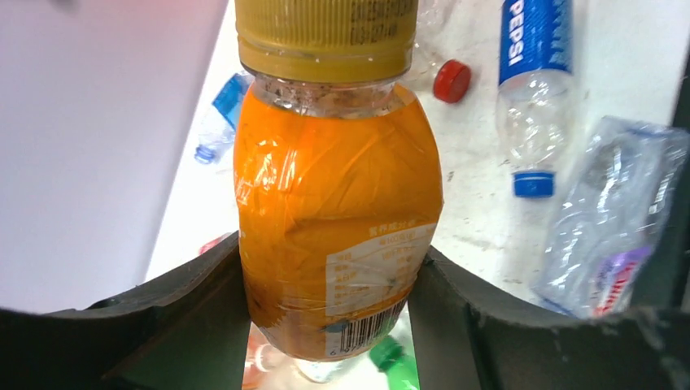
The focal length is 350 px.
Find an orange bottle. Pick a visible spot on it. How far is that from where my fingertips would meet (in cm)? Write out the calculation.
Where the fingertips would meet: pixel (330, 239), depth ≈ 14.9 cm
Orange bottle: pixel (333, 202), depth ≈ 7.8 cm
Forward = object depth − fingertip depth = 7.8 − 14.9 = -7.1 cm
Right of the fingertips ≈ 0.3 cm
Down from the fingertips ≈ -1.6 cm
Total distance = √(forward² + right² + down²) = √((-7.1)² + 0.3² + (-1.6)²) = 7.3 cm
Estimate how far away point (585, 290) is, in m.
0.252
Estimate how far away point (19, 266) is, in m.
0.538
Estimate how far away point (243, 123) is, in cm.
8.4
